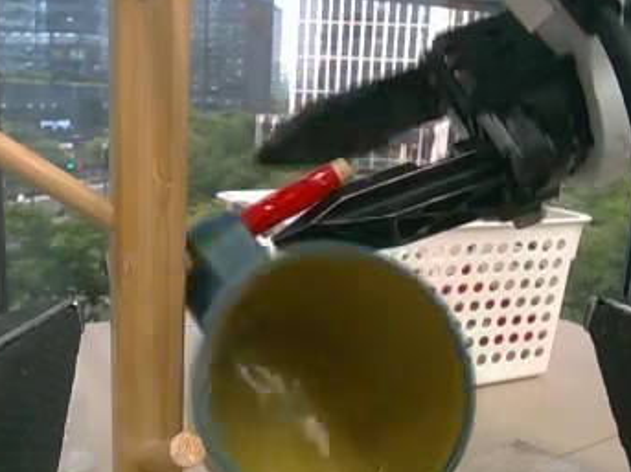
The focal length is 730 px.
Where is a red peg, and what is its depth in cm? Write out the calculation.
Location: (297, 195)
Edge pixels: (245, 225), (350, 169)
Size in the image = sqrt((350 - 245)**2 + (225 - 169)**2) = 119 px
Real size ~ 3.6 cm
Depth = focal length * real size / size in the image = 730 * 3.6 / 119 = 22.1 cm
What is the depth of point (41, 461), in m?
0.085
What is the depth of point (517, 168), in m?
0.230
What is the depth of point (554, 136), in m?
0.227
